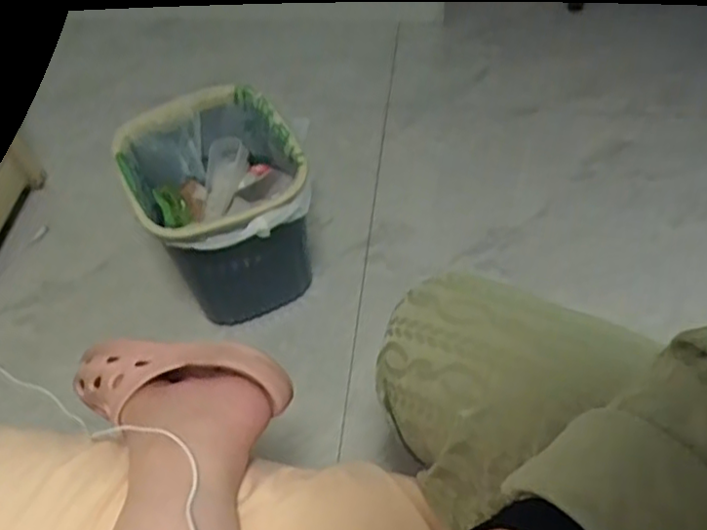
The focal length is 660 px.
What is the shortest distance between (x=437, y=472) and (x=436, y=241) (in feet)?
2.41

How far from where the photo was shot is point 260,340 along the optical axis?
1097mm

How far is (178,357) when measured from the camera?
0.59m

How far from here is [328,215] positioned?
3.949 feet

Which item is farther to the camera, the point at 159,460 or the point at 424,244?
the point at 424,244

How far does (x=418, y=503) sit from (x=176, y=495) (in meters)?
0.18

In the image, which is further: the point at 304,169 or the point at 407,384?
the point at 304,169

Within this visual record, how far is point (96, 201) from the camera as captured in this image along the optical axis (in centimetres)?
136.5

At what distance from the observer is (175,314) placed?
1131 millimetres

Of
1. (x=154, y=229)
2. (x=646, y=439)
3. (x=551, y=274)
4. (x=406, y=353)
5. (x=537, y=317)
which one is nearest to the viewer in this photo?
(x=646, y=439)

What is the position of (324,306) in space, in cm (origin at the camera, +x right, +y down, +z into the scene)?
(-5.0, 7.1, 112.8)

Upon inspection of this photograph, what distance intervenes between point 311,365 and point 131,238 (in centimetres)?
43.1

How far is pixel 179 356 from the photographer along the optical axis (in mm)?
585

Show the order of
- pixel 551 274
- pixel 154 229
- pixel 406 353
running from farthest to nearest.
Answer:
pixel 551 274
pixel 154 229
pixel 406 353

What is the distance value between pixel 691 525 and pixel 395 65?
138.4 centimetres

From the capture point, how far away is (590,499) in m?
0.24

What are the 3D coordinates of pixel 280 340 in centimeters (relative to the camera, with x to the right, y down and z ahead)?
(-12.1, 12.5, 109.0)

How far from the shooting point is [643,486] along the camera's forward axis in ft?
0.80

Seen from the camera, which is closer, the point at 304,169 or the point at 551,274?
the point at 304,169

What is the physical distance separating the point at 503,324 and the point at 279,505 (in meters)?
0.22

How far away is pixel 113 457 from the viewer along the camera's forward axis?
568mm

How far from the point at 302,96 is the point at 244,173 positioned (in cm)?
44.7

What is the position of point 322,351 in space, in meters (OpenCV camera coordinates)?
(-0.051, 0.142, 1.080)
